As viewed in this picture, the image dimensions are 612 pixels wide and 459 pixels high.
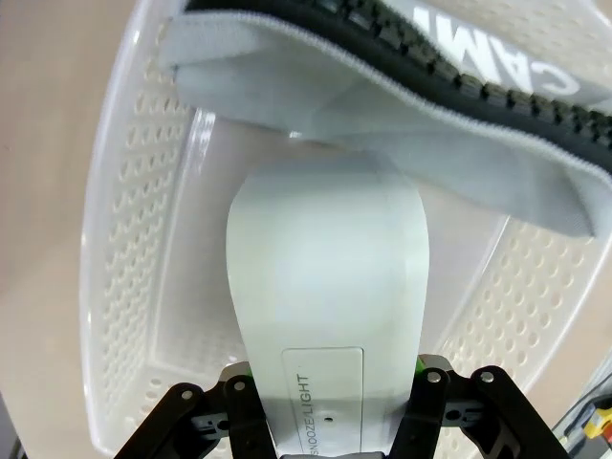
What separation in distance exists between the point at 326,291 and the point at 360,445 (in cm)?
6.5

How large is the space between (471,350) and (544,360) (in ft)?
0.195

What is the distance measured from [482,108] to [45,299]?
0.263 meters

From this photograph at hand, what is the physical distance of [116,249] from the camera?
0.125m

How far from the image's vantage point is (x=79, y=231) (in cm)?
17.7

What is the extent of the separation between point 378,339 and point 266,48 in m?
0.080

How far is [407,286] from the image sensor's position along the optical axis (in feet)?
0.243

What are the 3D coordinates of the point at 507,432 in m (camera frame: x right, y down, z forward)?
(0.055, 0.054, 0.072)

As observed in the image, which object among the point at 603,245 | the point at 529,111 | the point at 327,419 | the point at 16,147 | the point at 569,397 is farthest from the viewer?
the point at 569,397

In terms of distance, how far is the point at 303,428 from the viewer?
0.319ft

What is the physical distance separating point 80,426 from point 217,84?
30.8 cm

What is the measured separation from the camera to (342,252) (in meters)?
0.073

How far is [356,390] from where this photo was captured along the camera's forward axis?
88 mm

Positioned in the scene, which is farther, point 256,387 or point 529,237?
point 529,237

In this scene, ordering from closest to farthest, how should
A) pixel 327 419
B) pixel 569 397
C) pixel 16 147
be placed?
pixel 327 419
pixel 16 147
pixel 569 397

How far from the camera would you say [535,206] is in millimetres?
126

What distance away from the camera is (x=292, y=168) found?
0.288ft

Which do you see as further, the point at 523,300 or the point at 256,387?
the point at 523,300

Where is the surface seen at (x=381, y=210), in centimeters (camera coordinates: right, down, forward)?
(1.6, -0.5, 7.4)

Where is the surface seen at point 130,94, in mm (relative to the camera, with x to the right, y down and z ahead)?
(-57, -46, 97)

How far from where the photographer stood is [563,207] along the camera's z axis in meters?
0.118

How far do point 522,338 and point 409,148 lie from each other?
4.61 inches

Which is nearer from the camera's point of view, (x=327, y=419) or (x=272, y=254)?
(x=272, y=254)
